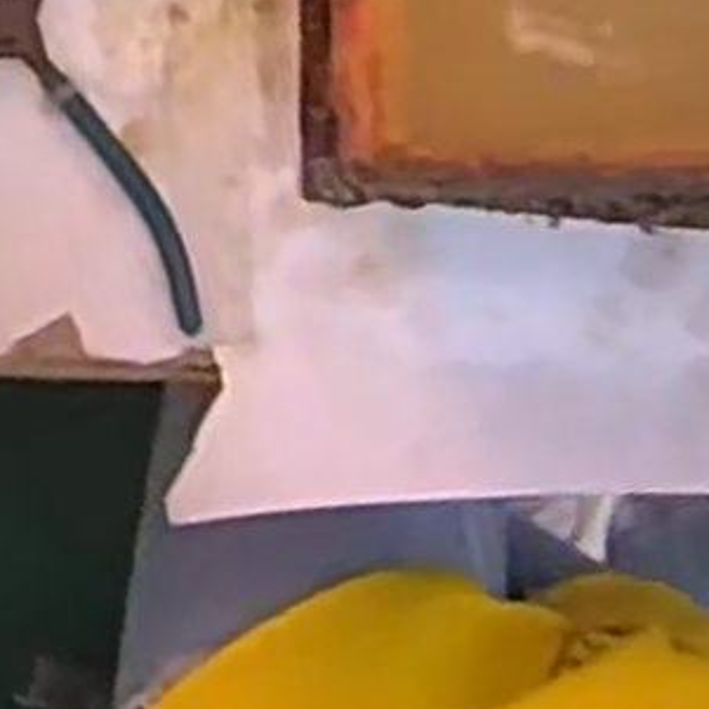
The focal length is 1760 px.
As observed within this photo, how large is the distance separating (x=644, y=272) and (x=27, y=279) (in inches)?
8.48

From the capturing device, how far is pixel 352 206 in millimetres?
619

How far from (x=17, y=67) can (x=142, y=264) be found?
83mm

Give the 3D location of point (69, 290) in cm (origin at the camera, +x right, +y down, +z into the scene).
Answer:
(-9.8, -2.2, 61.7)

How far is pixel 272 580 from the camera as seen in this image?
26.73 inches

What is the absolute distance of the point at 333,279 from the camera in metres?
0.618

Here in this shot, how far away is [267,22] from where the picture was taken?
2.049 feet

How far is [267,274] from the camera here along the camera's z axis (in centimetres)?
61.6

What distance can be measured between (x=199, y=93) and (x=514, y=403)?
15.6cm

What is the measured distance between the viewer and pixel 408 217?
0.619 m

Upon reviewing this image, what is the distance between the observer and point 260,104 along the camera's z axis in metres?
0.622

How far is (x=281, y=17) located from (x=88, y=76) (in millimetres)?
71

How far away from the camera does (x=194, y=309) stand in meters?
0.610

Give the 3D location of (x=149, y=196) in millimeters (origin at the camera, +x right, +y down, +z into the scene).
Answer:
(-71, -55, 617)

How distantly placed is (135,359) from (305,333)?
5.9 centimetres

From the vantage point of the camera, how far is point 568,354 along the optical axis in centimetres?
61.5

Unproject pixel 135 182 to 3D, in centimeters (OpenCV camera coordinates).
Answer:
(-7.6, -6.0, 61.8)

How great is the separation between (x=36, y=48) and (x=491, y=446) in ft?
0.694
